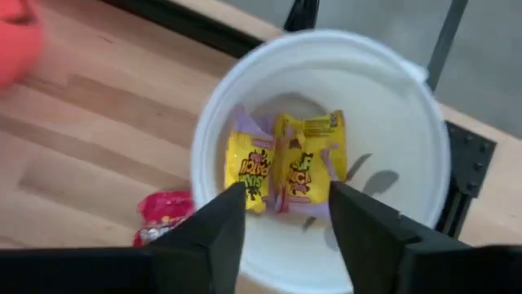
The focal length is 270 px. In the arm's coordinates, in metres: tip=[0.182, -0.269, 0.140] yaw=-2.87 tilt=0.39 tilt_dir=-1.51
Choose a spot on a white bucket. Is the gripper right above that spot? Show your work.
White bucket: pixel (321, 70)
Going straight down, the gripper lands at: (263, 169)
Error right in the picture: about 0.034 m
Error up in the picture: about 0.075 m
Picture right, in the arm's axes = (cos(yaw), sin(yaw)) = (cos(-2.87), sin(-2.87)) = (-0.963, -0.268)
Picture up, in the arm's axes = (-sin(yaw), cos(yaw)) = (0.268, -0.963)
Move = error right * picture right + error up * picture up = 0.034 * (-0.963, -0.268) + 0.075 * (0.268, -0.963) = (-0.013, -0.081) m
Target = tip + move = (0.182, -0.269) + (-0.013, -0.081) = (0.169, -0.350) m
Length of the move = sqrt((-0.013)^2 + (-0.081)^2) = 0.082 m
Lined up (within 0.02 m)? 0.082 >= 0.02, so no
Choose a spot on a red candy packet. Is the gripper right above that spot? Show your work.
Red candy packet: pixel (165, 208)
Going straight down, the gripper lands at: (263, 169)
Error right in the picture: about -0.089 m
Error up in the picture: about -0.034 m
Picture right, in the arm's axes = (cos(yaw), sin(yaw)) = (cos(-2.87), sin(-2.87)) = (-0.963, -0.268)
Picture up, in the arm's axes = (-sin(yaw), cos(yaw)) = (0.268, -0.963)
Move = error right * picture right + error up * picture up = -0.089 * (-0.963, -0.268) + (-0.034) * (0.268, -0.963) = (0.077, 0.057) m
Target = tip + move = (0.182, -0.269) + (0.077, 0.057) = (0.259, -0.212) m
Length of the move = sqrt(0.077^2 + 0.057^2) = 0.096 m
Lined up (within 0.02 m)? 0.096 >= 0.02, so no
